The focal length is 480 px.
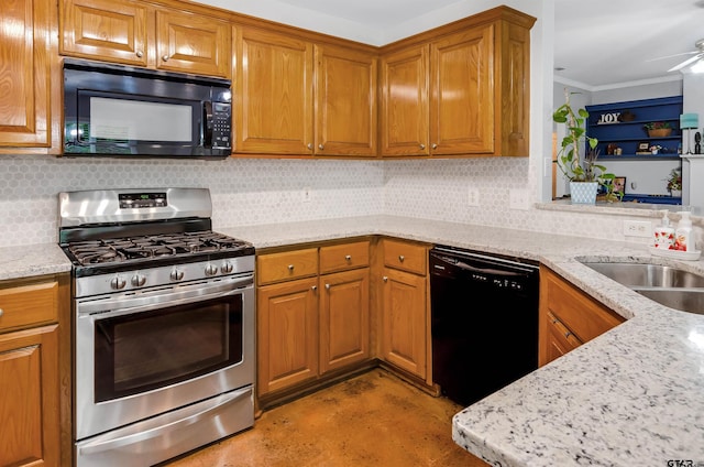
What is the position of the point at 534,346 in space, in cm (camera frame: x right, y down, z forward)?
(84, 52, 222)

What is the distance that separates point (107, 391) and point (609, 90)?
25.9 feet

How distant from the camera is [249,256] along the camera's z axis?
236 cm

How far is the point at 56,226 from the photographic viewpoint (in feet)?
7.88

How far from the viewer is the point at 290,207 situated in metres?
3.28

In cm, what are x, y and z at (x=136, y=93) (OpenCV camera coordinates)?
(-102, -66, 228)

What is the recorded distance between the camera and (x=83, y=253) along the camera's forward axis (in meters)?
2.08

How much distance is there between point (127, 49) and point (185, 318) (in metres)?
1.29

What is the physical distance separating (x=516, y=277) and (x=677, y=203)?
5902mm

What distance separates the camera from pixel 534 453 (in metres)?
0.62

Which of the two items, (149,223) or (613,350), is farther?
(149,223)

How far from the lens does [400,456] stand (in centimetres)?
222

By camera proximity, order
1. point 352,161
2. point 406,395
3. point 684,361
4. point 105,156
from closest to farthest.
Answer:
point 684,361, point 105,156, point 406,395, point 352,161

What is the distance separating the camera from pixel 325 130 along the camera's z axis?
304 cm

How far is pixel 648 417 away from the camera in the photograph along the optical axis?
0.71 metres

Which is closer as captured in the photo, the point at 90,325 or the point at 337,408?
the point at 90,325

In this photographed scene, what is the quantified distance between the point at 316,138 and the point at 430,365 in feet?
4.98

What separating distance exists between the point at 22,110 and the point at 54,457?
1.42m

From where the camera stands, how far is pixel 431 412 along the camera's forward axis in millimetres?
2605

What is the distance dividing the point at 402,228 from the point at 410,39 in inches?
47.1

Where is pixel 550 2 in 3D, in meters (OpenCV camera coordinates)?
(1.17, -1.35, 2.84)

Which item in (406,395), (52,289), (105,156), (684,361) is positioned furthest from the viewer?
(406,395)

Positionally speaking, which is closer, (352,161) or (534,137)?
(534,137)
